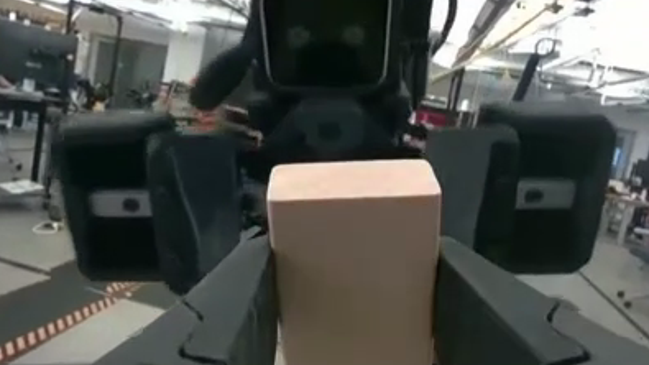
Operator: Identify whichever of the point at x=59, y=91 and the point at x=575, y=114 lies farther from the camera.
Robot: The point at x=59, y=91 is further.
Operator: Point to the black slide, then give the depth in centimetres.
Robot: I don't see any black slide in this image.
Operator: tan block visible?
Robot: yes
